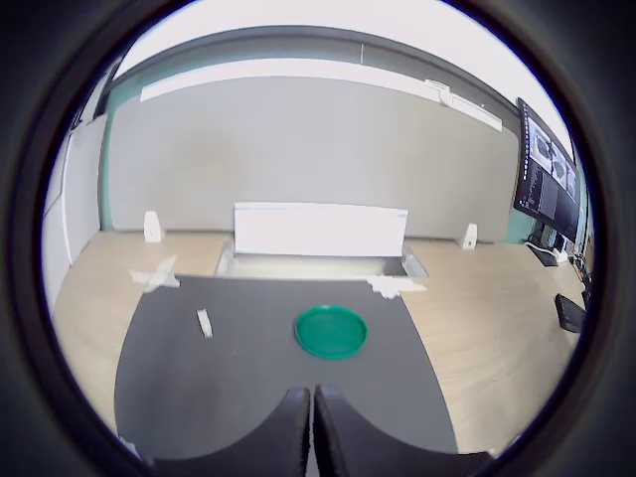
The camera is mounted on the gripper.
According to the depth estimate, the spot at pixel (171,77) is 0.32 m from the camera.
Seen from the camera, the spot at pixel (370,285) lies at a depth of 0.42 m.
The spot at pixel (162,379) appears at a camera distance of 0.22 m.
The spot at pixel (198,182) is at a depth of 0.44 m.
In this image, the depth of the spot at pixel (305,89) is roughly 0.38 m.
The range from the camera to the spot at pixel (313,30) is 0.31 m.
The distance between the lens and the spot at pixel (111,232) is 0.48 m.
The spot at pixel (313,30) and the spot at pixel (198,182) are 0.35 m apart.
